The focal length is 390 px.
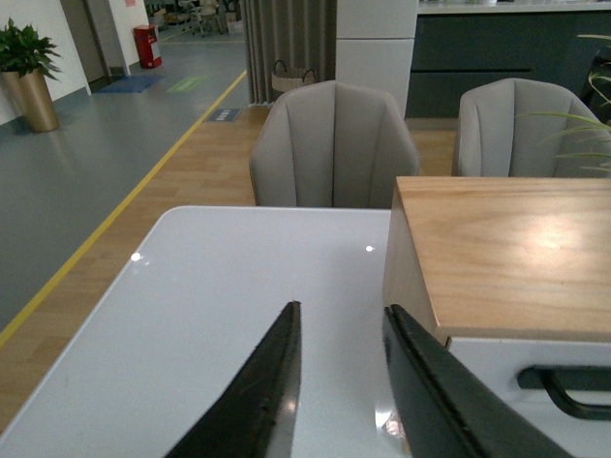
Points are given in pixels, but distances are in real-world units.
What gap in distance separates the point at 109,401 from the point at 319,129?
2.514ft

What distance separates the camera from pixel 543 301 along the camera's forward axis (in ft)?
1.034

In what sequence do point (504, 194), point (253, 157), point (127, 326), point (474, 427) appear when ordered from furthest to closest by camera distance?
1. point (253, 157)
2. point (127, 326)
3. point (504, 194)
4. point (474, 427)

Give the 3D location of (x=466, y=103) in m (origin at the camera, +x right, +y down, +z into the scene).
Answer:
(0.454, -0.355, 1.093)

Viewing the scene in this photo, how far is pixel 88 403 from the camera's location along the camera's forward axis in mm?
475

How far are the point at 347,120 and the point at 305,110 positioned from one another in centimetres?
11.1

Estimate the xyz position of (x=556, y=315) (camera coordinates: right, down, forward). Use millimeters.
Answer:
(198, 68, 303)

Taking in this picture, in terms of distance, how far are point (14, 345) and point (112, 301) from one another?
118.4 cm

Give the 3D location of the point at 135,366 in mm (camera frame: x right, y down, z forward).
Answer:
(-233, 188, 520)

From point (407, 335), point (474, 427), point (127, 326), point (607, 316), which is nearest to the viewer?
point (474, 427)

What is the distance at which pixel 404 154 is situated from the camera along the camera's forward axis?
3.168 ft

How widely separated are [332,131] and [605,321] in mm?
810

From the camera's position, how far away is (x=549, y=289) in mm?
328

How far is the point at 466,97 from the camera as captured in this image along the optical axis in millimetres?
1109

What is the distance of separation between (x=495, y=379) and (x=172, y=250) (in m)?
0.596

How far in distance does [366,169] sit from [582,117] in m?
0.538

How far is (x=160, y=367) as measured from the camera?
51.9cm

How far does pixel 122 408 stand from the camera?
1.541 ft

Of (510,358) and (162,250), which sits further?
(162,250)

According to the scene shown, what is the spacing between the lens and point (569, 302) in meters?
0.315

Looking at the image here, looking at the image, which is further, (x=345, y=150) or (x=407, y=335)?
(x=345, y=150)

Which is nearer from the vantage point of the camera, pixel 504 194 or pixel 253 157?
pixel 504 194

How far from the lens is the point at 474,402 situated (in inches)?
2.57
